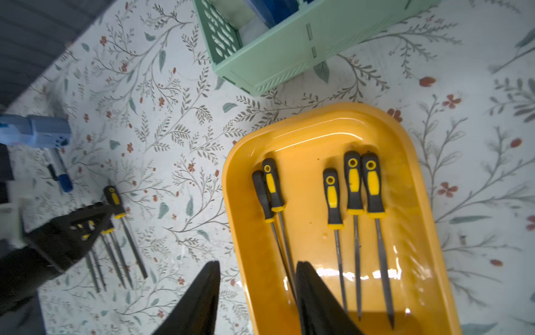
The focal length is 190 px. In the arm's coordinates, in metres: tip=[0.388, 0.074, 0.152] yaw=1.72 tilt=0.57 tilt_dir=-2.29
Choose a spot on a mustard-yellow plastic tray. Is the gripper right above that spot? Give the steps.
Mustard-yellow plastic tray: pixel (307, 142)
Where the gripper would land: (305, 204)
Offset right in the image ≈ 0.002 m
Offset up in the image ≈ 0.071 m
Image right, in the arm's axes = (cos(yaw), sin(yaw)) = (cos(1.72), sin(1.72)) = (-0.149, 0.989)
Image up, in the arm's axes = (-sin(yaw), cos(yaw)) = (-0.989, -0.149)
Move = offset right × image right + offset up × image up = 0.002 × (-0.149, 0.989) + 0.071 × (-0.989, -0.149) = (-0.071, -0.009) m
New position = tip + move = (0.388, 0.074) + (-0.071, -0.009) = (0.317, 0.065) m
Length of the move = √((-0.071)² + (-0.009)²) = 0.072 m
Lined up (within 0.02 m)? 0.072 ≥ 0.02, so no
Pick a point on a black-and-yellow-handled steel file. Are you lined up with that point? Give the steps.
Black-and-yellow-handled steel file: pixel (352, 157)
Where the gripper would land: (305, 204)
Offset right in the image ≈ 0.049 m
Offset up in the image ≈ 0.054 m
Image right, in the arm's axes = (cos(yaw), sin(yaw)) = (cos(1.72), sin(1.72)) = (-0.149, 0.989)
Image up, in the arm's axes = (-sin(yaw), cos(yaw)) = (-0.989, -0.149)
Move = offset right × image right + offset up × image up = 0.049 × (-0.149, 0.989) + 0.054 × (-0.989, -0.149) = (-0.061, 0.040) m
New position = tip + move = (0.388, 0.074) + (-0.061, 0.040) = (0.327, 0.114) m
Length of the move = √((-0.061)² + 0.040²) = 0.073 m
Lined up (within 0.02 m)? 0.073 ≥ 0.02, so no
